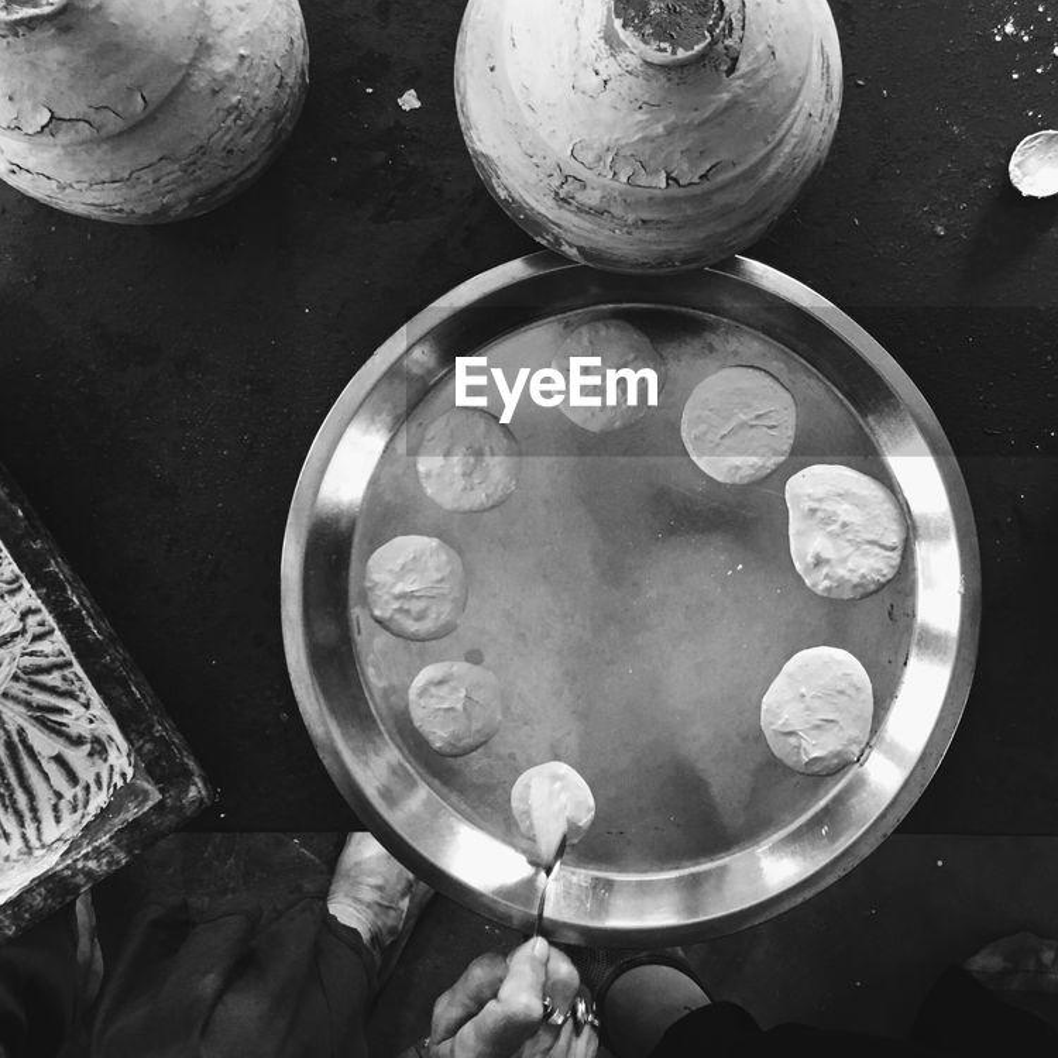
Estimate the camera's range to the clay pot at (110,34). 0.605 m.
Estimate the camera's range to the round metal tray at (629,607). 0.806 m.
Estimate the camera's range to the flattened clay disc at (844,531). 0.796 m.
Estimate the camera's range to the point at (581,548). 0.808 m.
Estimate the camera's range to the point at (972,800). 0.804 m.
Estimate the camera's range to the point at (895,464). 0.799 m.
